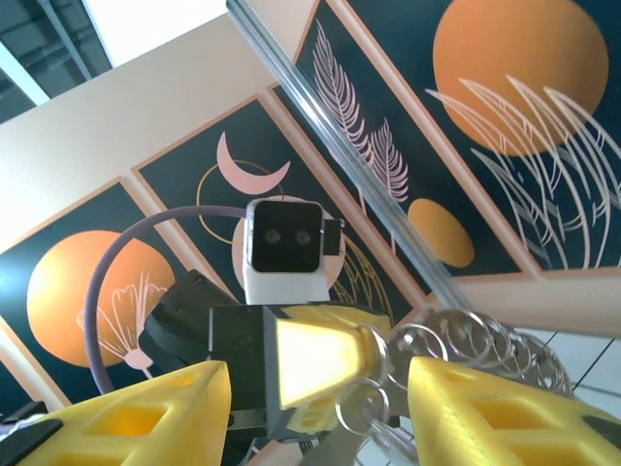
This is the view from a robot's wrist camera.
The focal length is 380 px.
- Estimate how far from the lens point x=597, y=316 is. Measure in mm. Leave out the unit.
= 607
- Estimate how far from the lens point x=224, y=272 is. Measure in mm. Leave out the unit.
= 800
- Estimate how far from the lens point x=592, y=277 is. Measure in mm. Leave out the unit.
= 572
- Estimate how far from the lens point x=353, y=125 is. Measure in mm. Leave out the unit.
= 832
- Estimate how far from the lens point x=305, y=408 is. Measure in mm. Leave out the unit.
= 139
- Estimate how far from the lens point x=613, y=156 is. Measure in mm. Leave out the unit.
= 444
